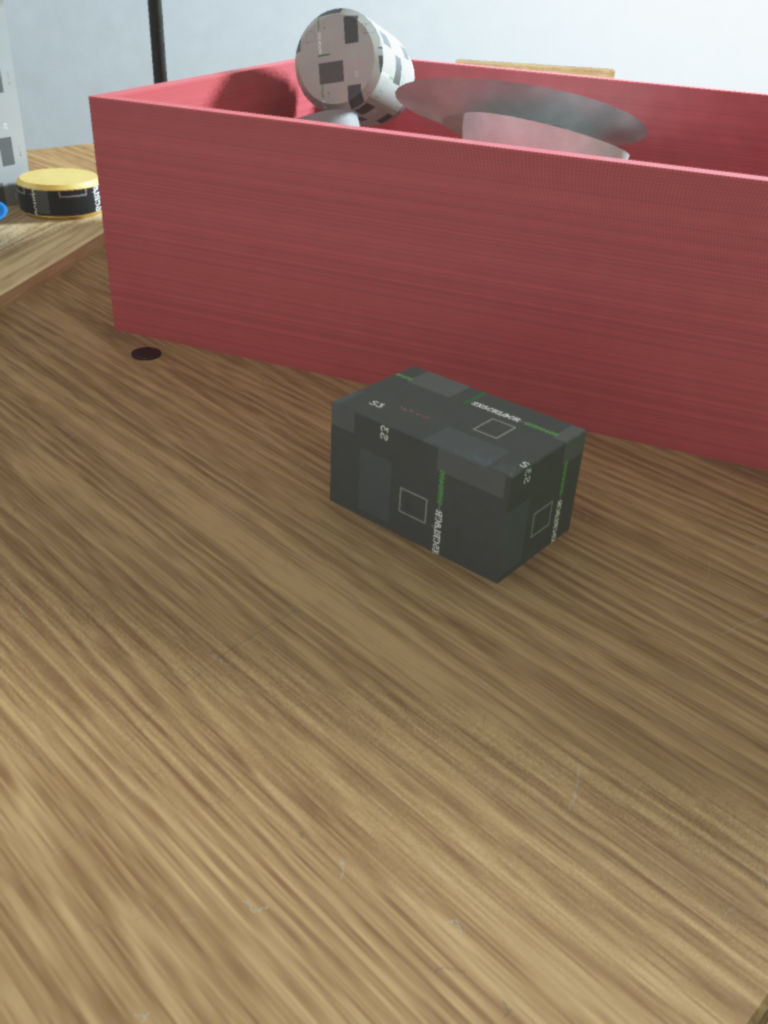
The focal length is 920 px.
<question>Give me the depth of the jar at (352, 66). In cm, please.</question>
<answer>78.9 cm</answer>
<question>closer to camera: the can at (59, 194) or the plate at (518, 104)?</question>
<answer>the plate</answer>
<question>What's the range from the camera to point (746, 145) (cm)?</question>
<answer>84.3 cm</answer>
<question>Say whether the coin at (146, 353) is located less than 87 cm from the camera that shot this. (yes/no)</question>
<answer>yes</answer>
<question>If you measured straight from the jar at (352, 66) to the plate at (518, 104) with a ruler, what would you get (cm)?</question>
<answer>16.8 cm</answer>
